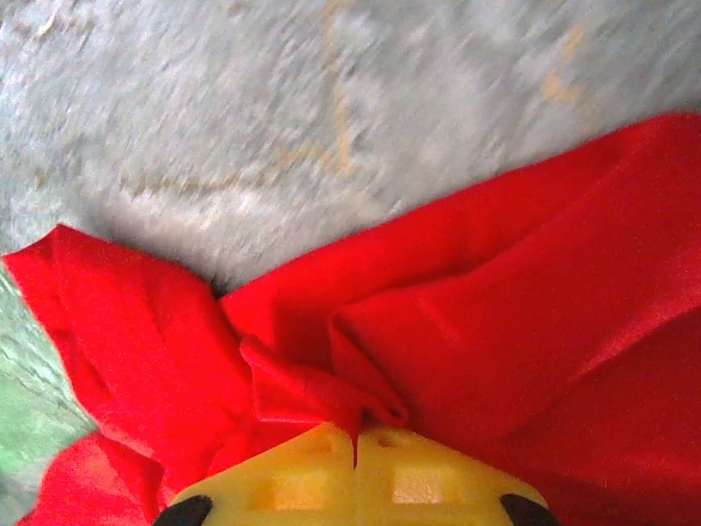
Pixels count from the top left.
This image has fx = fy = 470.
point (210, 30) depth value: 8.8 cm.
the red t-shirt at (541, 315) depth (from camera): 7.2 cm.
depth at point (657, 358): 6.6 cm.
point (40, 247) distance from viewpoint: 13.8 cm.
estimated depth of point (92, 356): 13.4 cm.
point (500, 53) distance from lens: 6.3 cm.
point (424, 49) observed depth: 6.9 cm.
range to point (108, 413): 14.6 cm.
